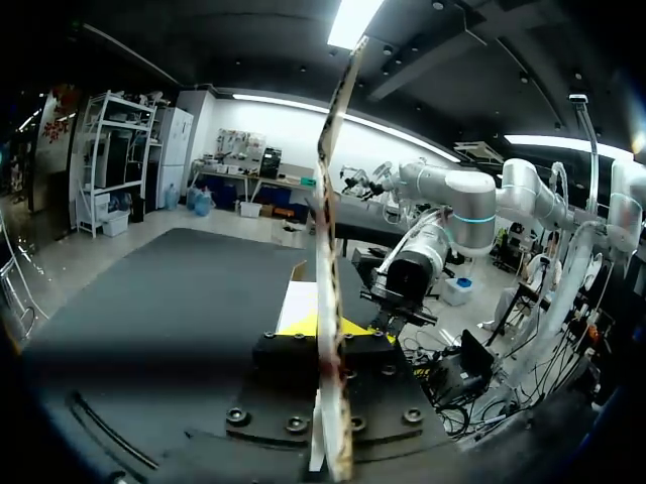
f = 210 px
(1) Along the optical axis, what's the offset from the table near <151, 293> to the surface at <437, 138>?
A) 6.05 m B) 4.21 m C) 2.94 m D) 2.04 m
Solution: B
(2) Which one is closer to the lens, the surface at <433, 129> or the surface at <405, 222>, in this image?
A) the surface at <433, 129> B) the surface at <405, 222>
Solution: B
(3) How far into the scene is the surface at <465, 144>, counting from the camera?
A) 1.78 m B) 7.31 m C) 3.60 m D) 0.88 m
Solution: C
(4) Checking: how far is the surface at <201, 107> from my camera right now?
A) 3.41 m B) 9.47 m C) 5.68 m
Solution: A
(5) Distance between the surface at <465, 144> and the table near <151, 293> please
A) 5.21 m B) 3.39 m
Solution: A
(6) Let me know the depth of the surface at <175, 106>.
A) 5.70 m B) 3.25 m C) 9.98 m
Solution: B
(7) If I'm looking through this camera, how far away is the surface at <221, 79>?
A) 2.03 m B) 1.23 m C) 3.37 m
Solution: C
